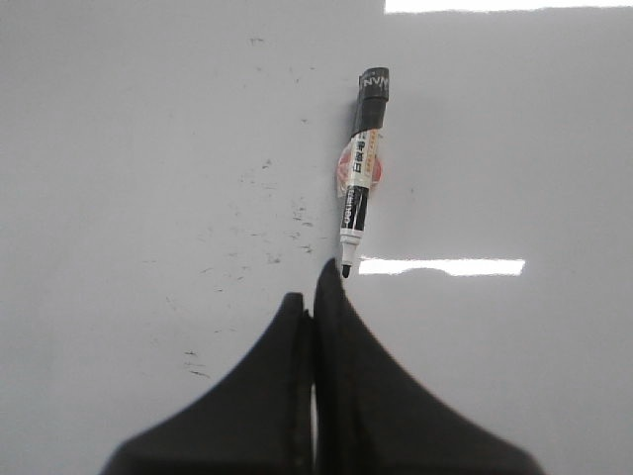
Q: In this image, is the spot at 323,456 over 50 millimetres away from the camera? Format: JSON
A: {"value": true}
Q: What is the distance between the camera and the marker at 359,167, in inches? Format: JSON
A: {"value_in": 12.2}
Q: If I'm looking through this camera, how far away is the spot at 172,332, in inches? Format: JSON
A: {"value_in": 12.7}
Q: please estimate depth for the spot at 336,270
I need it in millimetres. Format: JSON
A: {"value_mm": 325}
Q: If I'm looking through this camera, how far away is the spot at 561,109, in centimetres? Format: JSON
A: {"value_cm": 33.9}
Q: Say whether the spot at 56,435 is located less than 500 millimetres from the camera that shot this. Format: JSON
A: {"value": true}
